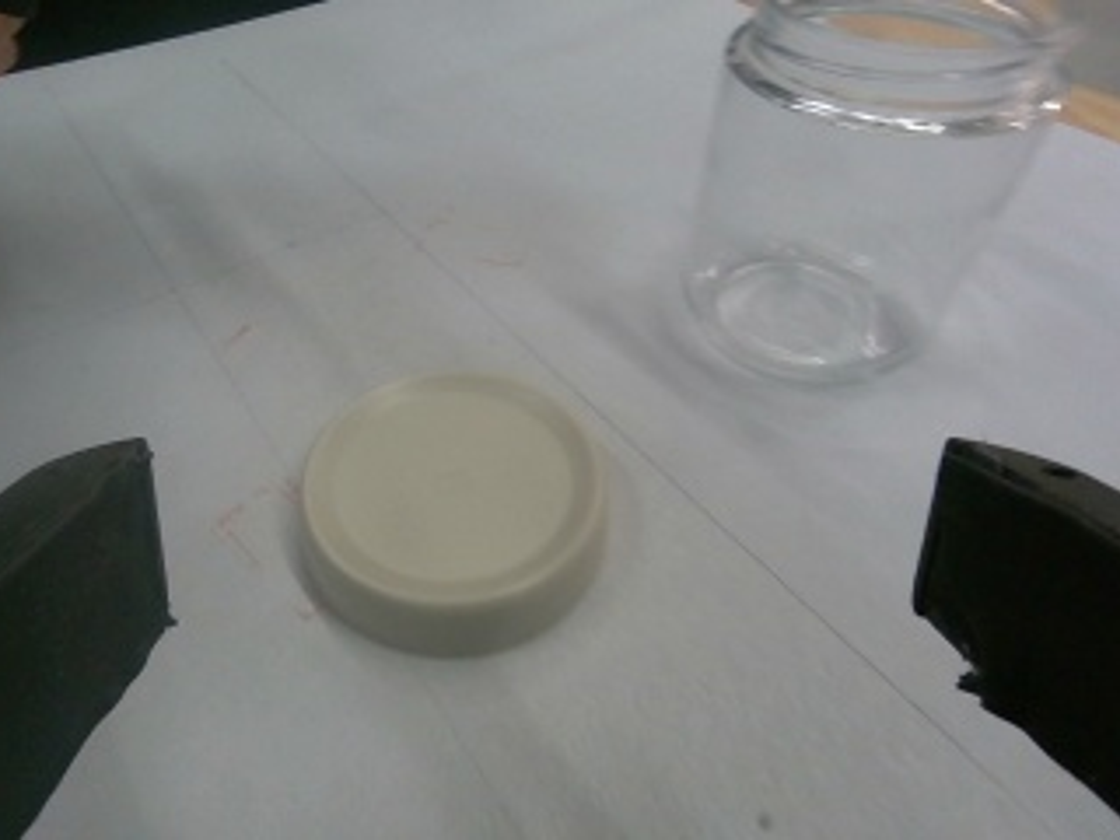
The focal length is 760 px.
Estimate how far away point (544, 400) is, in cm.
22.4
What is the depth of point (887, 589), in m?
0.198
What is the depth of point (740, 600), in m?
0.197
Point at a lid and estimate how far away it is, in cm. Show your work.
Location: (456, 509)
Endpoints: (302, 514), (607, 514)
Apparent span = 607 - 302 = 305 px
Physical span: about 7.9 cm
Depth = focal length * physical span / apparent span = 760 * 7.9 / 305 = 19.7 cm
